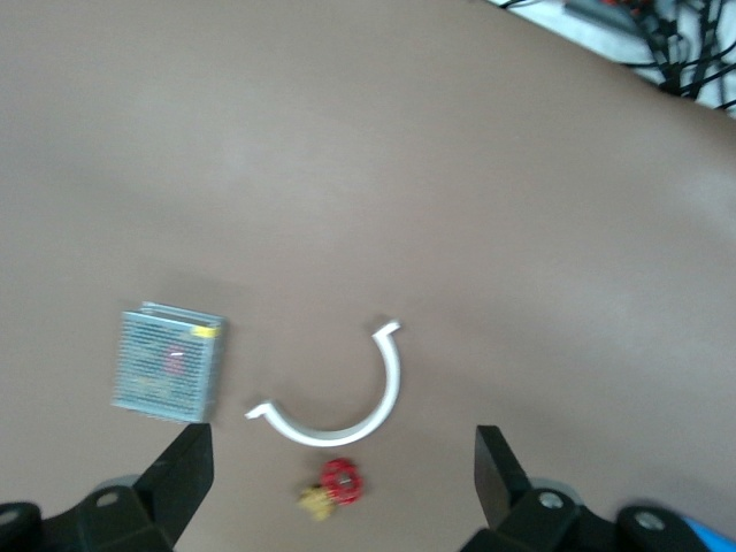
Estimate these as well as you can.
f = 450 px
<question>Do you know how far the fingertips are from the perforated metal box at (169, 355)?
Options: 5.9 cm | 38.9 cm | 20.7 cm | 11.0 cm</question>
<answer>38.9 cm</answer>
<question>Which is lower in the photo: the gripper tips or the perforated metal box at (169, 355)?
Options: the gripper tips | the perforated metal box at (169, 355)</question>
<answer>the gripper tips</answer>
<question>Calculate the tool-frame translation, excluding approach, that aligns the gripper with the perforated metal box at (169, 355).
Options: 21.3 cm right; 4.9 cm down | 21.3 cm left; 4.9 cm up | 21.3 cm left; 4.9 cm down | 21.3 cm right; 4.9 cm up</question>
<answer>21.3 cm left; 4.9 cm down</answer>
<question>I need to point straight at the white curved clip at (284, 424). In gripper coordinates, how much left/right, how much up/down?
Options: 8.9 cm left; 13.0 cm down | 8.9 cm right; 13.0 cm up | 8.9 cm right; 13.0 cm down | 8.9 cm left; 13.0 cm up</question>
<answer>8.9 cm left; 13.0 cm down</answer>
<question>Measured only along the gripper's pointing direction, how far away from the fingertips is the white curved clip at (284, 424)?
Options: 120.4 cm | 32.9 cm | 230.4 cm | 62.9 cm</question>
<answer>32.9 cm</answer>
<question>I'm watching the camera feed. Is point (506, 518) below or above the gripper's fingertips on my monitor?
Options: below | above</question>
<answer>below</answer>
